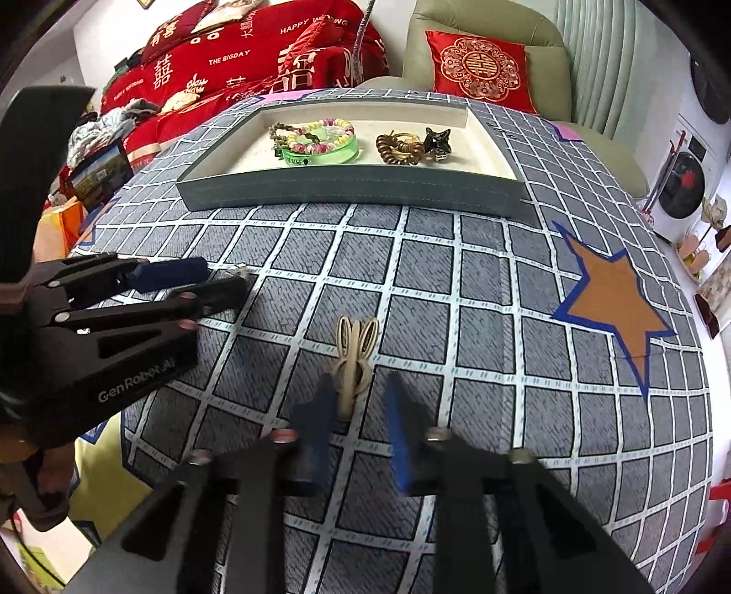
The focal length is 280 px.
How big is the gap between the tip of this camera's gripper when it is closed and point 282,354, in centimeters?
4.3

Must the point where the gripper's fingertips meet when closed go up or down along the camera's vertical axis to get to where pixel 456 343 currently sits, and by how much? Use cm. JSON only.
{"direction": "up", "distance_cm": 2.1}

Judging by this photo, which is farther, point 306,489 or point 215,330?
point 215,330

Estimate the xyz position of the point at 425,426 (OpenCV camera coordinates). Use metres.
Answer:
(0.022, 0.037, 0.084)

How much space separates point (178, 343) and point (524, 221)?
0.239 metres

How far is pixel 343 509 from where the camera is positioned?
98 mm

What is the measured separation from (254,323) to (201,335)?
0.035m

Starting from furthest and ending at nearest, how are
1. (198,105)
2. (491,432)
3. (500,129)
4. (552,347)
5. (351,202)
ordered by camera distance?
(198,105)
(500,129)
(351,202)
(552,347)
(491,432)

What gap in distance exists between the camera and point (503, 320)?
0.470ft

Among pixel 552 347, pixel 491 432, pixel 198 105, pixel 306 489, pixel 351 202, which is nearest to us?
pixel 306 489

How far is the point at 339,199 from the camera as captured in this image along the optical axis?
0.653 ft

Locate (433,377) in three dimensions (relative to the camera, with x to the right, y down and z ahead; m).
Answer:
(0.036, 0.031, 0.128)

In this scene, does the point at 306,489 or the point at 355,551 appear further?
the point at 355,551

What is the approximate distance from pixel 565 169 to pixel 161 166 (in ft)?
1.878

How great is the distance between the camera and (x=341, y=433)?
4.58 inches

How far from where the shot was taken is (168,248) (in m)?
0.194

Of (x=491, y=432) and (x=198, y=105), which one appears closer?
(x=491, y=432)

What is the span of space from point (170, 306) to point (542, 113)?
1.302 meters

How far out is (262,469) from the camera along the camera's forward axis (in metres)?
0.063

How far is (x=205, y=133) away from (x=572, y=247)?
1.736 ft

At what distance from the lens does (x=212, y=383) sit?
0.131 metres

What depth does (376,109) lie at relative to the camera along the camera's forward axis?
0.965ft

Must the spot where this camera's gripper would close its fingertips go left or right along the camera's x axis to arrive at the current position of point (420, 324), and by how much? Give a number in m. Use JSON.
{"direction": "right", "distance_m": 0.032}

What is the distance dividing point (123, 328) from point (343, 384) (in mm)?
100

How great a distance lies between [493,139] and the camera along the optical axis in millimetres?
215

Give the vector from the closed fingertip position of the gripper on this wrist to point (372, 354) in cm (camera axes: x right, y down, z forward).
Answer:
(0.6, -1.6, 0.8)

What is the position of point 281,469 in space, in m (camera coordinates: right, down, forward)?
(-0.021, 0.043, 0.066)
